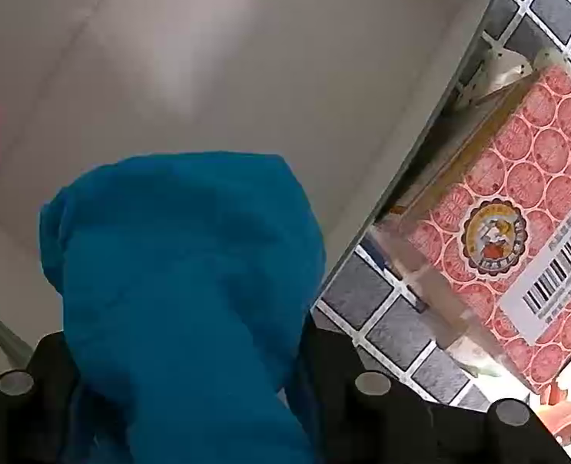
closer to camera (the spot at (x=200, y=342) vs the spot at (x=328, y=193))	spot at (x=200, y=342)
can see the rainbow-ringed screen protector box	0
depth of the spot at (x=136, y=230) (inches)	3.6
